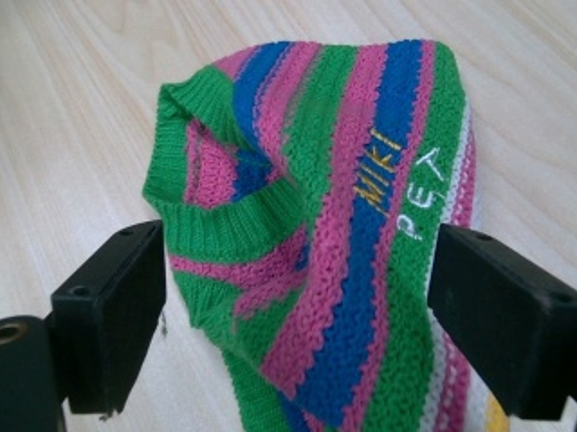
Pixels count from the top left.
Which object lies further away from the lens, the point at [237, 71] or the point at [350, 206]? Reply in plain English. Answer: Between the point at [237, 71] and the point at [350, 206], the more distant from the lens is the point at [237, 71].
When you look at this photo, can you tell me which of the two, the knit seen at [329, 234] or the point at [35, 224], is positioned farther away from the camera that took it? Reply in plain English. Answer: Between the knit seen at [329, 234] and the point at [35, 224], the object deeper in the scene is the point at [35, 224].
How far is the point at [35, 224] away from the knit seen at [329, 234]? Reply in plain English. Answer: The distance separating the point at [35, 224] and the knit seen at [329, 234] is roughly 15.6 cm.
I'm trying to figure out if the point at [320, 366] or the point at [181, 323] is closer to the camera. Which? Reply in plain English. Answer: Checking the point at [320, 366] against the point at [181, 323], the one with less depth is the point at [320, 366].
